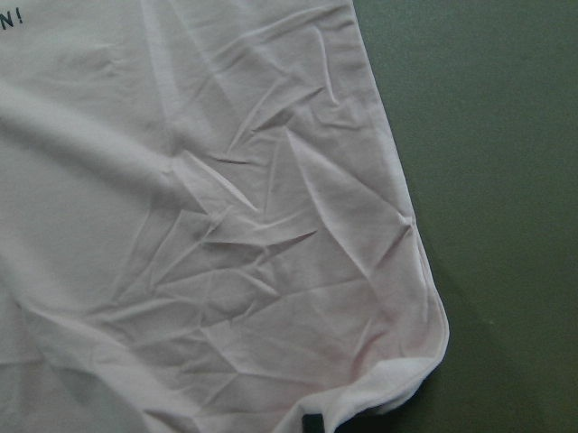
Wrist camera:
estimated depth of the point at (x=317, y=102) (centimeters) = 21.1
Euclidean distance the point at (x=250, y=254) to the point at (x=206, y=407) (centimeters) = 7.4
distance from camera to the point at (x=200, y=307) (centimeters) = 20.2
the point at (x=330, y=273) z-depth (centimeters) = 19.6
est. distance the point at (x=200, y=307) to the point at (x=353, y=142) (centimeters) = 10.9
